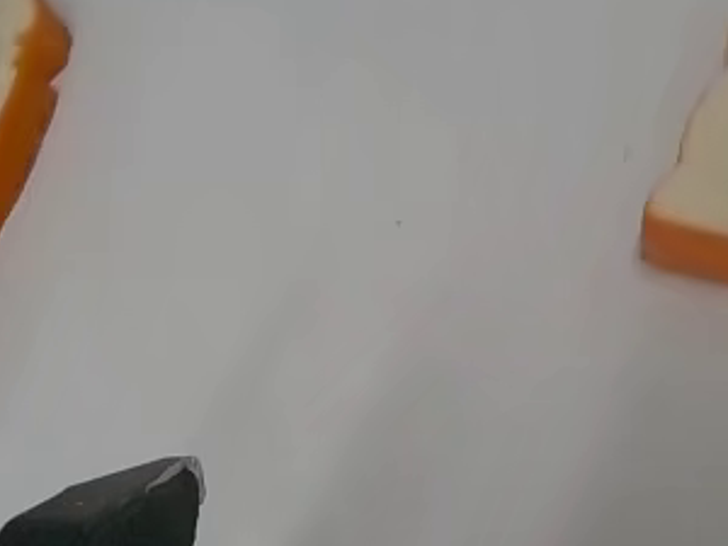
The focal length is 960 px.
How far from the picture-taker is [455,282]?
172 millimetres

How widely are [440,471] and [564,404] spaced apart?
0.90 inches

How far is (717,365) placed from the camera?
14.8cm

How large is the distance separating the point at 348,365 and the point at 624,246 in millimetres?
52

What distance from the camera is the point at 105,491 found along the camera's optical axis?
0.280ft

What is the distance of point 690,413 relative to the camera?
145 mm

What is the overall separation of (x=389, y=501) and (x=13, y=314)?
9.6cm

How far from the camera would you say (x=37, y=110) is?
0.232m

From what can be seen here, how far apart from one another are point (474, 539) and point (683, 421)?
37 mm

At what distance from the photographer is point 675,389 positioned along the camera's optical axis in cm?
14.8

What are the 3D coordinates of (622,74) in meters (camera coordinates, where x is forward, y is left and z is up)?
(0.185, -0.049, 0.038)

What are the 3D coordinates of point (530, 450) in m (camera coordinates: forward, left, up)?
(0.150, -0.026, -0.028)

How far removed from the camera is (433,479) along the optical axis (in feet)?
0.500

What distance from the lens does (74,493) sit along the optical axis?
84mm

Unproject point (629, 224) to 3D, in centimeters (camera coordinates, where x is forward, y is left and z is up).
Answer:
(16.7, -4.6, 0.8)

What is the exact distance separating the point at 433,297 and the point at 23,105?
11.3 cm

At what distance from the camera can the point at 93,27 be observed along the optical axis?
24.7cm

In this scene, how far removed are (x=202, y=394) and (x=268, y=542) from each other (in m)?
0.033
